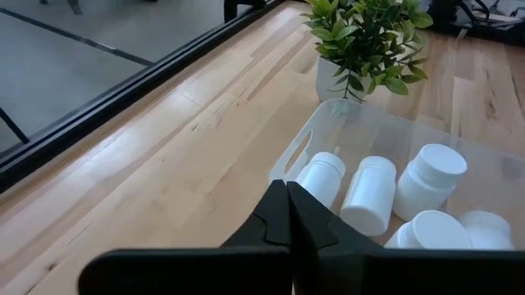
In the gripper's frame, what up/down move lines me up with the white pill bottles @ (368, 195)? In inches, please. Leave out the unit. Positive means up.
-2.4
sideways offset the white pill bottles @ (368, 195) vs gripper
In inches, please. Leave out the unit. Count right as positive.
3.2
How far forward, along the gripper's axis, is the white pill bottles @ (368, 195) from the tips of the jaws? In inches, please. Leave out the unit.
4.2
